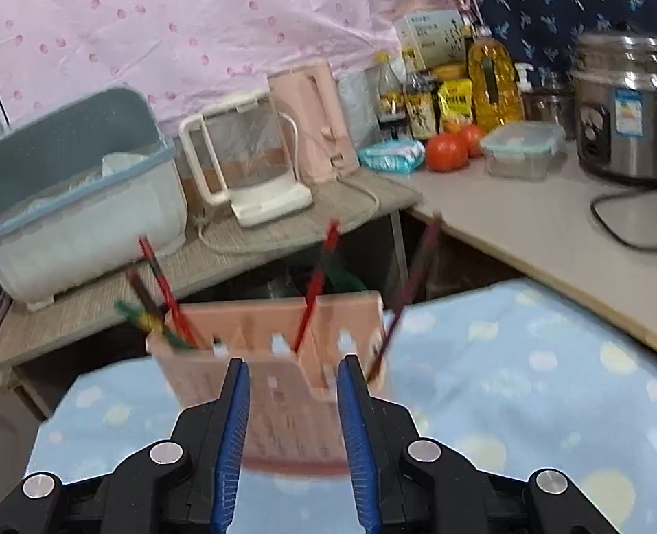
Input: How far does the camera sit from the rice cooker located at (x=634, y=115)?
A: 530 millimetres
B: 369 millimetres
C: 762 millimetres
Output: A
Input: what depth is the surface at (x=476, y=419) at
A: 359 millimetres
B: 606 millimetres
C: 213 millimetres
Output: A
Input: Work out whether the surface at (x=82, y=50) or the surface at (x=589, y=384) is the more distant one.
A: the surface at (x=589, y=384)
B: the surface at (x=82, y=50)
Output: B
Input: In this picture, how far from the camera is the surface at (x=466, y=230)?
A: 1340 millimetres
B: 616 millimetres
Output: B
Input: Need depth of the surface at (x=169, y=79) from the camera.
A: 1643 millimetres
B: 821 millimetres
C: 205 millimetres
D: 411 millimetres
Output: B
